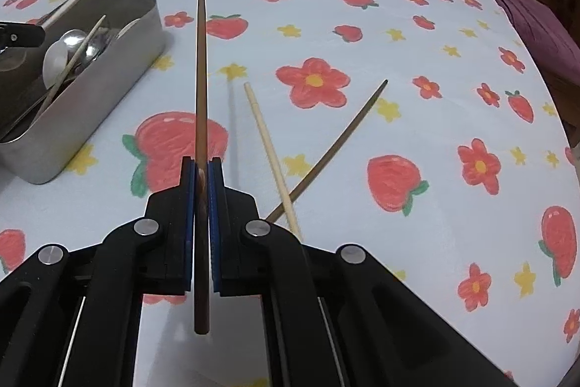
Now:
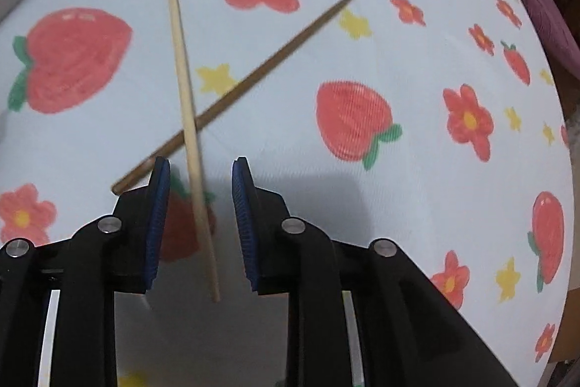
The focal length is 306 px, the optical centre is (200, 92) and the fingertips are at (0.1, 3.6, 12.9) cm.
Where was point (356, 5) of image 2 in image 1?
[387, 92]
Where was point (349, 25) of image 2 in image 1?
[384, 111]
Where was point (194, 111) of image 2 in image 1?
[287, 190]
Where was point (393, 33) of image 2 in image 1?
[417, 110]
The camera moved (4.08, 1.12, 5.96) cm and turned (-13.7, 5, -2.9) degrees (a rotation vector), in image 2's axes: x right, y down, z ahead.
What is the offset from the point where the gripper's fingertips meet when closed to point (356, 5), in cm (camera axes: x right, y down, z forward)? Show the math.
In image 1: (387, 92)
Lens distortion: too large to triangulate
Estimated depth ≈ 19.5 cm
Right of the camera ≈ 11.3 cm
Down from the camera ≈ -6.3 cm
From the fingertips = (right, down, depth) - fingertips = (11.3, -6.3, 19.5) - (0.1, 3.6, 12.9) = (11.2, -9.9, 6.6) cm
Is that point where the fingertips would close? no
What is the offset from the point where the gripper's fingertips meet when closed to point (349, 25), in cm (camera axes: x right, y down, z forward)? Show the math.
In image 1: (384, 111)
Lens distortion: too large to triangulate
Estimated depth ≈ 18.3 cm
Right of the camera ≈ 9.9 cm
Down from the camera ≈ -4.4 cm
From the fingertips = (right, down, depth) - fingertips = (9.9, -4.4, 18.3) - (0.1, 3.6, 12.9) = (9.8, -8.0, 5.4) cm
Is that point where the fingertips would close? no
